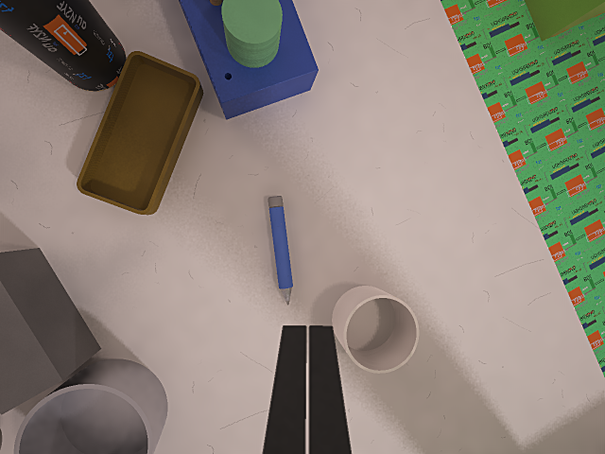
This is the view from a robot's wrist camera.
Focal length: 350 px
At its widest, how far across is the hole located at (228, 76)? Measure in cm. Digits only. 0.5
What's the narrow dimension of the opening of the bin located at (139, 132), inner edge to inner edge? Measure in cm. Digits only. 5.4
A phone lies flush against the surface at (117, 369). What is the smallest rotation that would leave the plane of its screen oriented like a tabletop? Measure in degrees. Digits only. 88
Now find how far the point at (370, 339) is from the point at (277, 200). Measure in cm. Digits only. 15.4
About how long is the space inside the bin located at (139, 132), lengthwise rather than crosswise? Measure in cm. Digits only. 11.6
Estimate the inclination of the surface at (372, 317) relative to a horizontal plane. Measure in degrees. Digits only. 0
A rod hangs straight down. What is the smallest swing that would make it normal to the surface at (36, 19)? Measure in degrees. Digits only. 90
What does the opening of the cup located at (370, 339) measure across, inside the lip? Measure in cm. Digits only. 5.9
